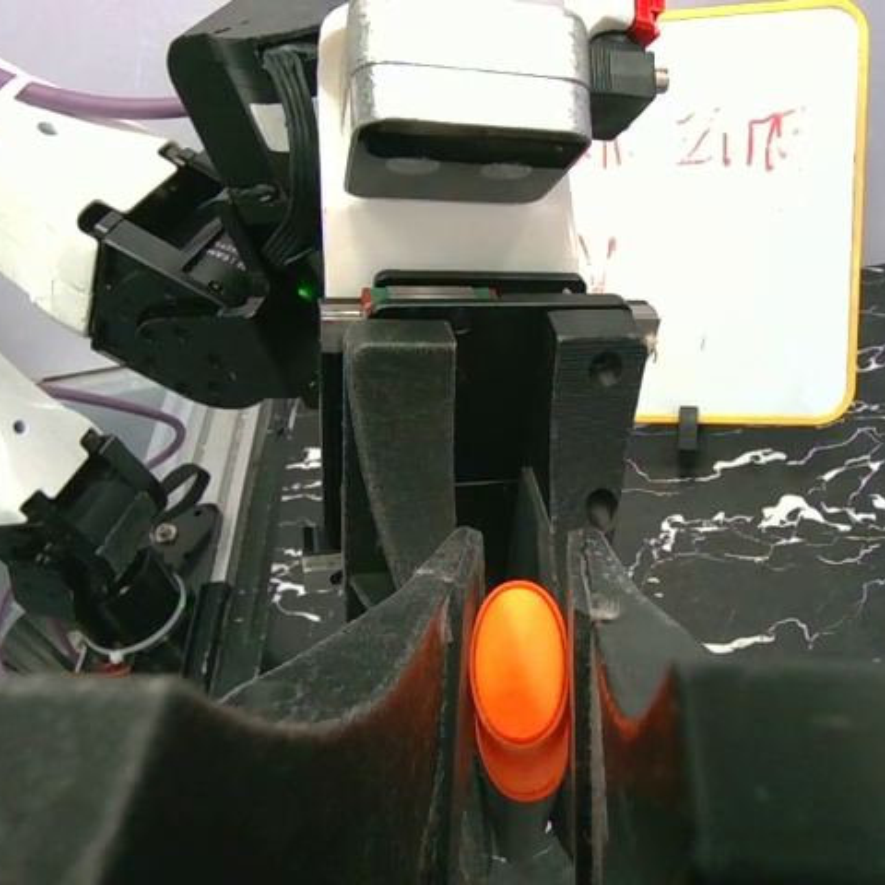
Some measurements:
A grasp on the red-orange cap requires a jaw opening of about 14 mm.
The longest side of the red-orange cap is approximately 33 mm.
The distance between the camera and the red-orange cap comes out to 118 mm.
